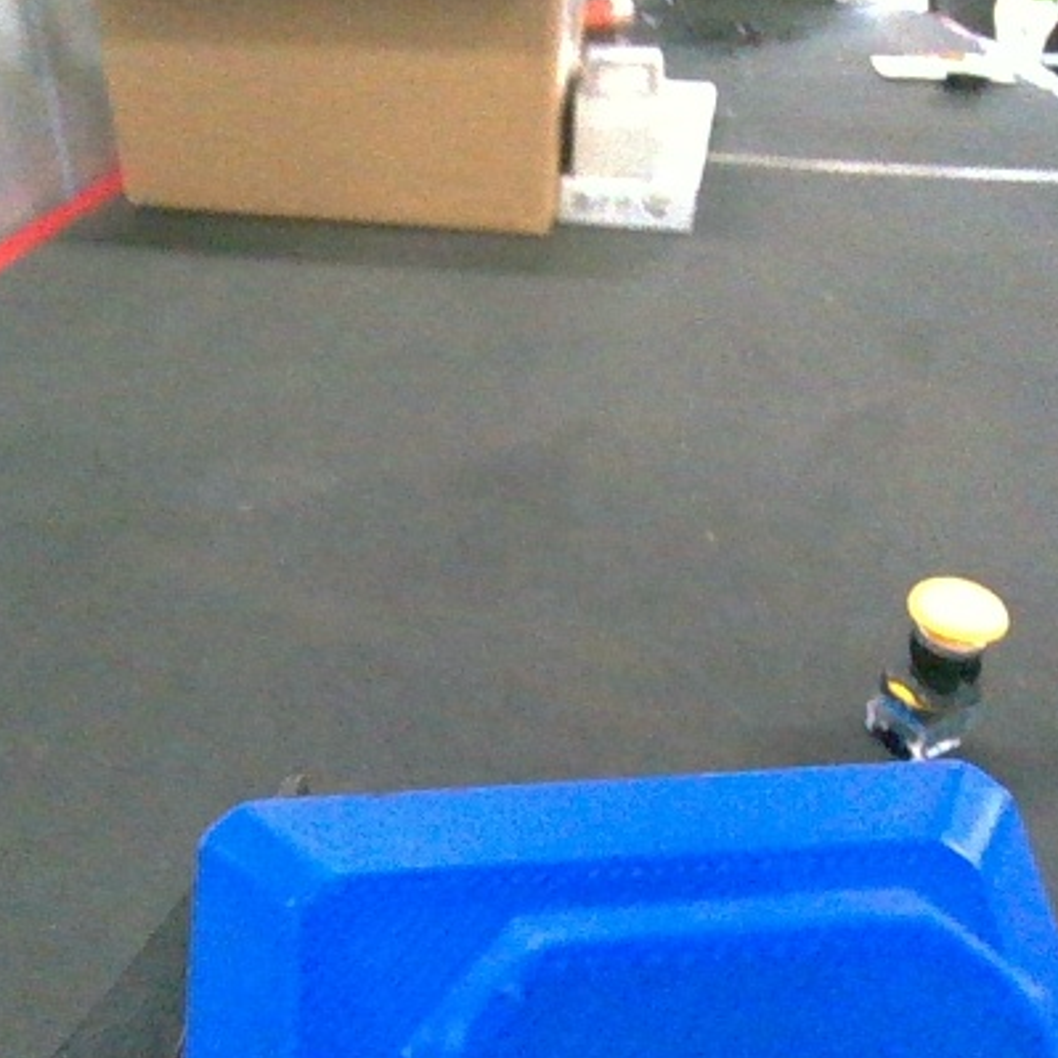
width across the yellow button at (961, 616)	0.04 meters
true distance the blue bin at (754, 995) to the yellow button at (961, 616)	0.44 meters
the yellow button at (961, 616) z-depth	0.45 meters
